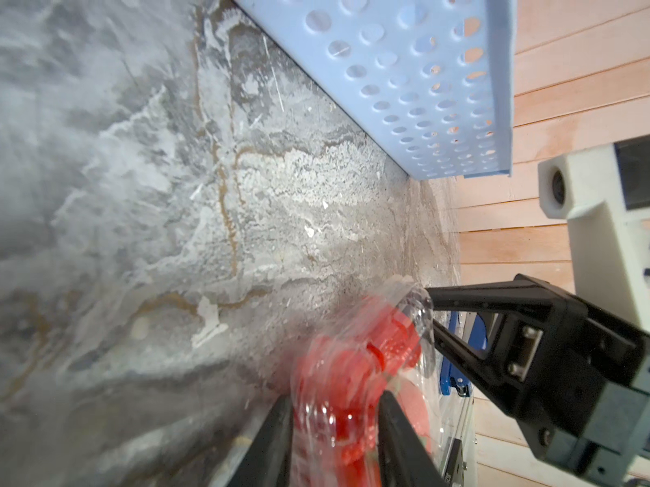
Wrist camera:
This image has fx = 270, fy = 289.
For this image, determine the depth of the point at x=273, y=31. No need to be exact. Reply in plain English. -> The estimated depth of the point at x=273, y=31 from the camera is 4 in.
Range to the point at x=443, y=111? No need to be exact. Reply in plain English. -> Relative to the camera, the point at x=443, y=111 sits at a depth of 6 in.
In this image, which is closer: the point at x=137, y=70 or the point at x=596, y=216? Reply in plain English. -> Between the point at x=137, y=70 and the point at x=596, y=216, the one that comes first in depth is the point at x=137, y=70.
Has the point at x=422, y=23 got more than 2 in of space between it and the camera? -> yes
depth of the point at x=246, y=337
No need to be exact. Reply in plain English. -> The camera is separated from the point at x=246, y=337 by 4 in.
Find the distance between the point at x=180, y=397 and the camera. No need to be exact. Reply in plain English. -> The range from the camera to the point at x=180, y=397 is 3 in.
